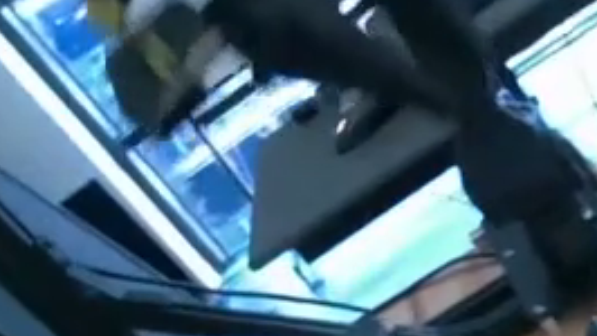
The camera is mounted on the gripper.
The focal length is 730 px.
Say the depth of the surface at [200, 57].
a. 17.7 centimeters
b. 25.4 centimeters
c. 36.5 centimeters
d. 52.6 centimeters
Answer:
b
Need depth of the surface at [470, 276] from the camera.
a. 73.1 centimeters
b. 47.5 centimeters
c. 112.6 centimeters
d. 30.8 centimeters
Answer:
a
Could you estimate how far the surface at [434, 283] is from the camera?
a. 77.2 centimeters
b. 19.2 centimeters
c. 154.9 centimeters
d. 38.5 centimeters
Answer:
a
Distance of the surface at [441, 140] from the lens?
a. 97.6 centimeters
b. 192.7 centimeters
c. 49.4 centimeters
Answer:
a
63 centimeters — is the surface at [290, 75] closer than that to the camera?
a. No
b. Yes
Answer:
b
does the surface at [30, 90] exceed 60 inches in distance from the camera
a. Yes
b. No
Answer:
a
